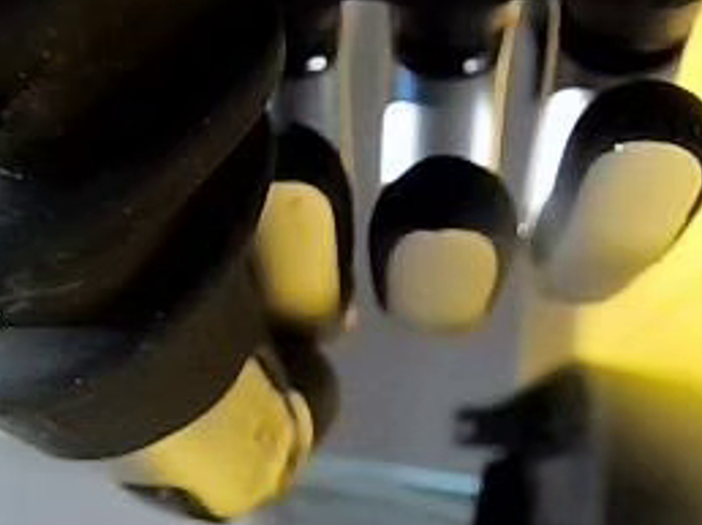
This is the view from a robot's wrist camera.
Quick one: depth of the surface at x=99, y=9 in centimeters? Digits only. 4.9
Does the surface at x=175, y=319 sit beyond the 15 cm mark from the camera? No.
how far away is the surface at x=289, y=477 from the surface at x=482, y=311
Answer in centimeters. Digits only. 3.6
Depth estimate for the surface at x=482, y=311, please. Answer in centimeters. Digits only. 11.5
Need depth of the surface at x=553, y=248 from the camera. Answer in centimeters. Digits only. 11.9
dist the surface at x=175, y=319 to the surface at x=47, y=145 in centimeters? Digits only. 2.0
